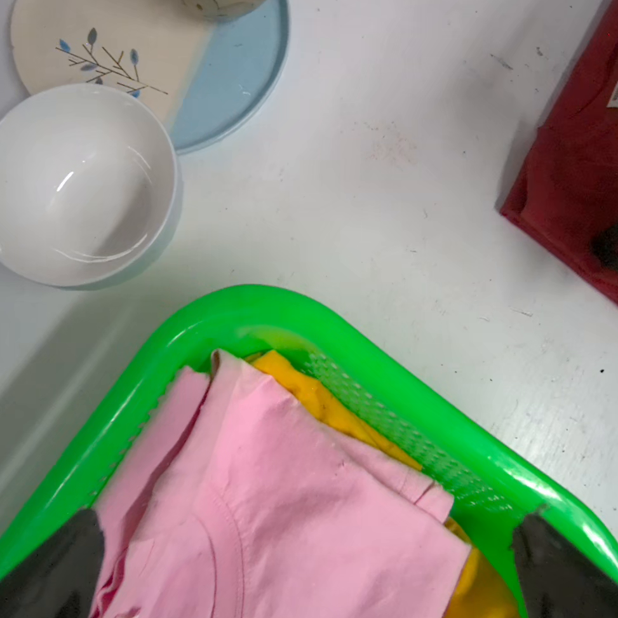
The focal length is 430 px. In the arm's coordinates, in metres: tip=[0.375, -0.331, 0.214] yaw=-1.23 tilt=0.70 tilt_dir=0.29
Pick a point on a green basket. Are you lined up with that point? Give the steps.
Green basket: at (343, 351)
Going straight down, the gripper lands at: (304, 450)
Offset right in the image ≈ 0.019 m
Offset up in the image ≈ 0.047 m
Image right, in the arm's axes = (cos(yaw), sin(yaw)) = (cos(-1.23), sin(-1.23)) = (0.334, -0.942)
Image up, in the arm's axes = (-sin(yaw), cos(yaw)) = (0.942, 0.334)
Move = offset right * image right + offset up * image up = 0.019 * (0.334, -0.942) + 0.047 * (0.942, 0.334) = (0.051, -0.002) m
New position = tip + move = (0.375, -0.331) + (0.051, -0.002) = (0.426, -0.333) m
Length of the move = sqrt(0.051^2 + (-0.002)^2) = 0.051 m
Lined up (within 0.02 m)? 0.051 >= 0.02, so no
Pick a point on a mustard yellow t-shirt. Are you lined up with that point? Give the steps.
Mustard yellow t-shirt: at (304, 392)
Going straight down, the gripper lands at: (304, 450)
Offset right in the image ≈ 0.001 m
Offset up in the image ≈ 0.029 m
Image right, in the arm's axes = (cos(yaw), sin(yaw)) = (cos(-1.23), sin(-1.23)) = (0.334, -0.942)
Image up, in the arm's axes = (-sin(yaw), cos(yaw)) = (0.942, 0.334)
Move = offset right * image right + offset up * image up = 0.001 * (0.334, -0.942) + 0.029 * (0.942, 0.334) = (0.028, 0.009) m
New position = tip + move = (0.375, -0.331) + (0.028, 0.009) = (0.403, -0.322) m
Length of the move = sqrt(0.028^2 + 0.009^2) = 0.029 m
Lined up (within 0.02 m)? 0.029 >= 0.02, so no
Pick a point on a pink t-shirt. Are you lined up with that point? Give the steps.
Pink t-shirt: at (291, 543)
Going straight down, the gripper lands at: (304, 450)
Offset right in the image ≈ -0.007 m
Offset up in the image ≈ -0.045 m
Image right, in the arm's axes = (cos(yaw), sin(yaw)) = (cos(-1.23), sin(-1.23)) = (0.334, -0.942)
Image up, in the arm's axes = (-sin(yaw), cos(yaw)) = (0.942, 0.334)
Move = offset right * image right + offset up * image up = -0.007 * (0.334, -0.942) + (-0.045) * (0.942, 0.334) = (-0.045, -0.008) m
New position = tip + move = (0.375, -0.331) + (-0.045, -0.008) = (0.330, -0.339) m
Length of the move = sqrt((-0.045)^2 + (-0.008)^2) = 0.046 m
Lined up (within 0.02 m)? 0.046 >= 0.02, so no
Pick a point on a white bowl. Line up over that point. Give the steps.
White bowl: at (72, 184)
Going straight down, the gripper lands at: (304, 450)
Offset right in the image ≈ -0.153 m
Offset up in the image ≈ 0.157 m
Image right, in the arm's axes = (cos(yaw), sin(yaw)) = (cos(-1.23), sin(-1.23)) = (0.334, -0.942)
Image up, in the arm's axes = (-sin(yaw), cos(yaw)) = (0.942, 0.334)
Move = offset right * image right + offset up * image up = -0.153 * (0.334, -0.942) + 0.157 * (0.942, 0.334) = (0.097, 0.197) m
New position = tip + move = (0.375, -0.331) + (0.097, 0.197) = (0.472, -0.134) m
Length of the move = sqrt(0.097^2 + 0.197^2) = 0.220 m
Already lined up (within 0.02 m)? 0.220 >= 0.02, so no
